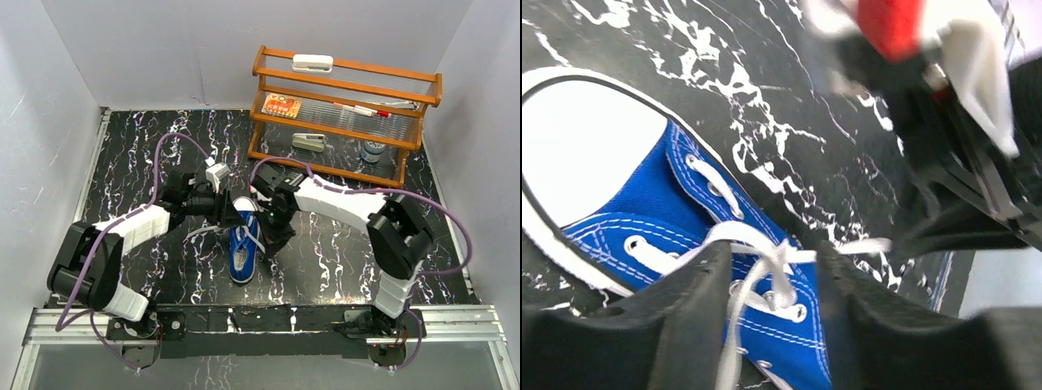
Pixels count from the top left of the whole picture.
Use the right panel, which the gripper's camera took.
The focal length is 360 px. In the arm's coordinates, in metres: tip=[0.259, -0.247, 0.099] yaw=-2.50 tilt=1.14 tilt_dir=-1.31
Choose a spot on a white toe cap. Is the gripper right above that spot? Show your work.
White toe cap: pixel (582, 158)
Going straight down, the gripper lands at: (755, 245)
Gap right in the picture ≈ -0.065 m
Gap up in the picture ≈ 0.033 m
Picture right, in the arm's axes = (cos(yaw), sin(yaw)) = (cos(-2.50), sin(-2.50)) = (-0.801, -0.598)
Picture up, in the arm's axes = (-sin(yaw), cos(yaw)) = (0.598, -0.801)
Move = gap right × picture right + gap up × picture up = -0.065 × (-0.801, -0.598) + 0.033 × (0.598, -0.801) = (0.072, 0.012) m
Target = tip + move = (0.259, -0.247) + (0.072, 0.012) = (0.331, -0.235) m
Length of the move = √(0.072² + 0.012²) = 0.073 m
Lined up (within 0.02 m)? 0.073 ≥ 0.02, so no
